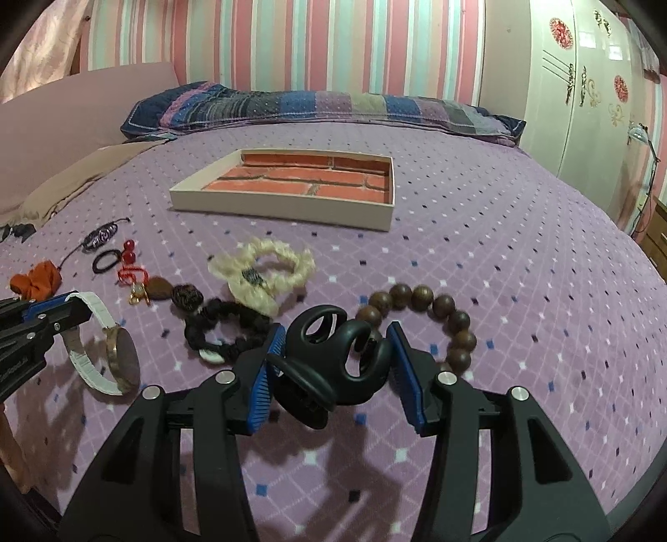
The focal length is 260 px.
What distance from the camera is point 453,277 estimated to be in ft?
0.790

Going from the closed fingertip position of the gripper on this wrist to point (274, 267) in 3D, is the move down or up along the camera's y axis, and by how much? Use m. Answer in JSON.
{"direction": "up", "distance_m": 0.035}

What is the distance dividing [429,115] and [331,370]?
1298 millimetres

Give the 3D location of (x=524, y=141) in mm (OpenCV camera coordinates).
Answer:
(1083, -698, 1031)

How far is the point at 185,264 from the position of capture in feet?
0.796

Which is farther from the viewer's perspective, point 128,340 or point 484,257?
point 484,257

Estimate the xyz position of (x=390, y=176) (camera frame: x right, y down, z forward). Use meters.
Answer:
(0.101, -0.156, 0.428)

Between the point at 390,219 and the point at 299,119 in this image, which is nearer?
the point at 390,219

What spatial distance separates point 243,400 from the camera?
70mm

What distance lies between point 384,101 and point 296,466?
130.5cm

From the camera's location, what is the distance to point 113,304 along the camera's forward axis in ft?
0.617

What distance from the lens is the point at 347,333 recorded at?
0.100m

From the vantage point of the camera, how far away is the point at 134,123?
947 mm

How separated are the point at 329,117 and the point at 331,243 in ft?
3.198

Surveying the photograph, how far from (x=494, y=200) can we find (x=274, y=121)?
98.4cm

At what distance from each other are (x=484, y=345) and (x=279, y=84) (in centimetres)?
188.8

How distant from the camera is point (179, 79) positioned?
4.325 feet

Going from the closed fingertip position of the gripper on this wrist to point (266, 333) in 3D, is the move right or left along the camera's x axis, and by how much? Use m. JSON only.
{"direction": "left", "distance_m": 0.046}

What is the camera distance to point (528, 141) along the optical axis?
1.021 m

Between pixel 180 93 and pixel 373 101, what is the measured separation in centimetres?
115.7

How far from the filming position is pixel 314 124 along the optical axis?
0.976 meters

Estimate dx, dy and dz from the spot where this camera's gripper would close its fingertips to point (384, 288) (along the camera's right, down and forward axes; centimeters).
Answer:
(4.5, -1.6, 9.6)

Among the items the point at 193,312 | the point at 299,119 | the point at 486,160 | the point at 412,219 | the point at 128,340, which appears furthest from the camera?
the point at 299,119

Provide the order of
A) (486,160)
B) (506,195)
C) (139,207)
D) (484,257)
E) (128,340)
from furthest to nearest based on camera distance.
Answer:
(486,160)
(506,195)
(139,207)
(484,257)
(128,340)

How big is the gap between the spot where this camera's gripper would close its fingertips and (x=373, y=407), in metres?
0.059

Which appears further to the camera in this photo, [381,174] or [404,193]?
[381,174]

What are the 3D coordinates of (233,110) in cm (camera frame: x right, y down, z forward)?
(-47.8, -74.2, 100.9)
